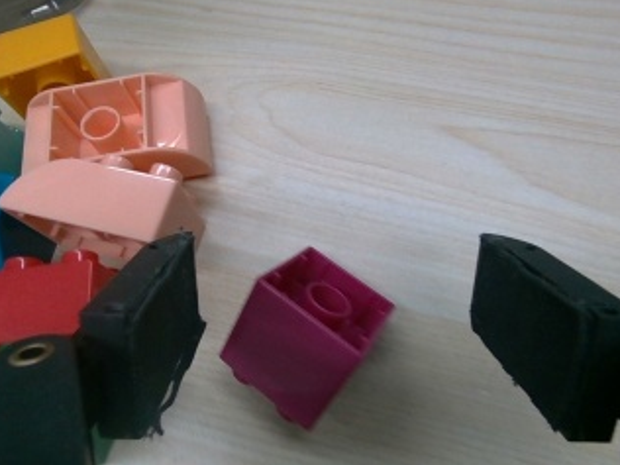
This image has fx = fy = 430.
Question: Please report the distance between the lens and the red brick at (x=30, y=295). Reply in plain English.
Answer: Measured from the camera, the red brick at (x=30, y=295) is 11 centimetres away.

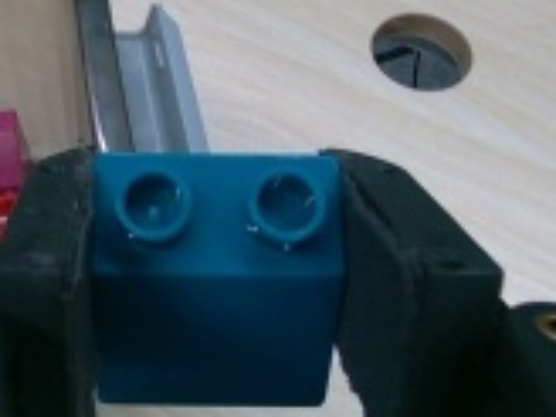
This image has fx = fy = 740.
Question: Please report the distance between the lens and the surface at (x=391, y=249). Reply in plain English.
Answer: Measured from the camera, the surface at (x=391, y=249) is 8 centimetres away.

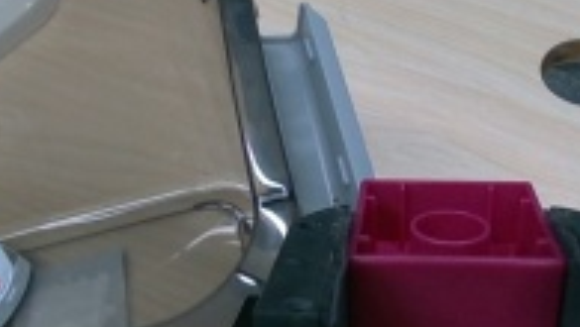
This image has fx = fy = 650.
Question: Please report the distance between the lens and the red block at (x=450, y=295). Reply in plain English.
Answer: Measured from the camera, the red block at (x=450, y=295) is 9 centimetres away.

